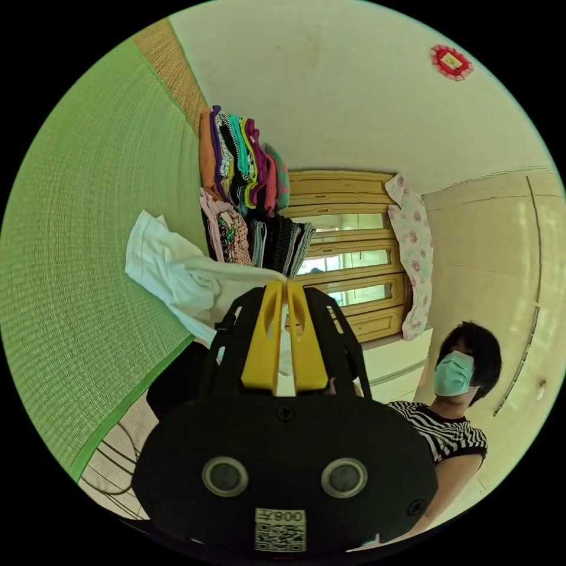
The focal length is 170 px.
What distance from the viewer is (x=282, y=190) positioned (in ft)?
3.815

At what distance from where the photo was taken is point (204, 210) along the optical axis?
65.2 cm

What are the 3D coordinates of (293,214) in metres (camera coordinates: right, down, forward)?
(0.098, -0.751, 1.642)

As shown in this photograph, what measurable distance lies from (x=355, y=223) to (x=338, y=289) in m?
0.792

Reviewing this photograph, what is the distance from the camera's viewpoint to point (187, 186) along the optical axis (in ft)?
1.669

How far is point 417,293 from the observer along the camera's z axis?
1.880m

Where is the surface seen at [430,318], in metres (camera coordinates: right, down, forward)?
(2.274, 0.492, 1.980)

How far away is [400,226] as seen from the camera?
1.770 m

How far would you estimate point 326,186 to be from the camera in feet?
5.274

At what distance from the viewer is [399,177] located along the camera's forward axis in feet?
5.335

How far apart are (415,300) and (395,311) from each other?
345 millimetres

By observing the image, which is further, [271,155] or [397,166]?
[397,166]

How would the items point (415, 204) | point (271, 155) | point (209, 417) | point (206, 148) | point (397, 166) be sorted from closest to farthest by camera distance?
point (209, 417) → point (206, 148) → point (271, 155) → point (397, 166) → point (415, 204)

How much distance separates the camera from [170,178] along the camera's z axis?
39.4cm

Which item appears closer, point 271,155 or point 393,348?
point 271,155

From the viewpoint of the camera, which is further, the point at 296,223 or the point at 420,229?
the point at 420,229

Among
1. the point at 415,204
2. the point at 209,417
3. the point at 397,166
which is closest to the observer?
the point at 209,417

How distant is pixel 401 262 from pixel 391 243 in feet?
0.953

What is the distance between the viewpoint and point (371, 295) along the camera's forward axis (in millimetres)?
1935

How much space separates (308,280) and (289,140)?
1.390 meters

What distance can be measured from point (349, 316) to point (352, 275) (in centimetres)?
49.6

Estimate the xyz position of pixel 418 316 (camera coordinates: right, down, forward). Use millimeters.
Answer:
(1947, 423, 1928)

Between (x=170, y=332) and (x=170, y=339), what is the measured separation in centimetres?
1.7
